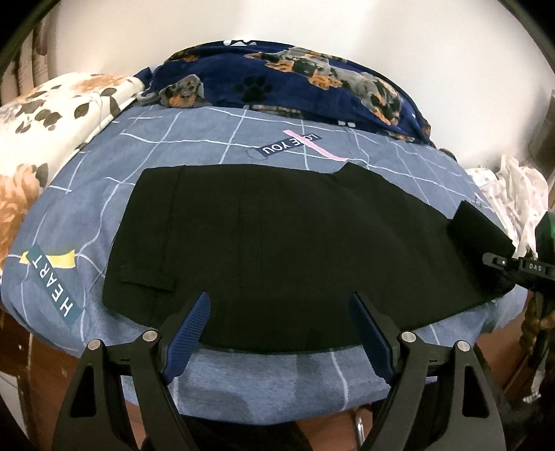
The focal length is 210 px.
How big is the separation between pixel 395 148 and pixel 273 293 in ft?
1.571

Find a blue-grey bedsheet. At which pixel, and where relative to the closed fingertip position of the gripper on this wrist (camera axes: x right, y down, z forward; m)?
(199, 142), offset (-0.126, -0.186, 0.177)

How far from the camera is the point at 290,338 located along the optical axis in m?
0.151

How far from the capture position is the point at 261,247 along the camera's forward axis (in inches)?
7.23

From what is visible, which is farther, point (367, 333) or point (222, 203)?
point (222, 203)

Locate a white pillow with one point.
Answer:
(51, 115)

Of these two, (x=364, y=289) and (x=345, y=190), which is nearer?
(x=364, y=289)

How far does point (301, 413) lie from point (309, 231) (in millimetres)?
161

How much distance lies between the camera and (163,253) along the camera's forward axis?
158mm

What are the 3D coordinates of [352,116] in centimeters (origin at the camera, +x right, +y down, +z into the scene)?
(17.8, -28.1, 42.7)

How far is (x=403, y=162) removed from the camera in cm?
40.5

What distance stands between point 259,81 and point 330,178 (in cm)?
30.2

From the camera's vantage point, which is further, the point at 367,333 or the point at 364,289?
the point at 364,289

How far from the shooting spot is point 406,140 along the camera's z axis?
50.4cm

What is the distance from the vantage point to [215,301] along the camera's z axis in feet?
0.499

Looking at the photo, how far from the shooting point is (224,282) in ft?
0.528

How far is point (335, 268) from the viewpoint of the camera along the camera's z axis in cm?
18.9

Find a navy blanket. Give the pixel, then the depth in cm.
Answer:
[305, 86], 38.6 cm

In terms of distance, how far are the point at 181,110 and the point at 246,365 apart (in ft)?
1.596

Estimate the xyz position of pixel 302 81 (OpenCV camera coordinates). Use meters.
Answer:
(0.057, -0.342, 0.382)
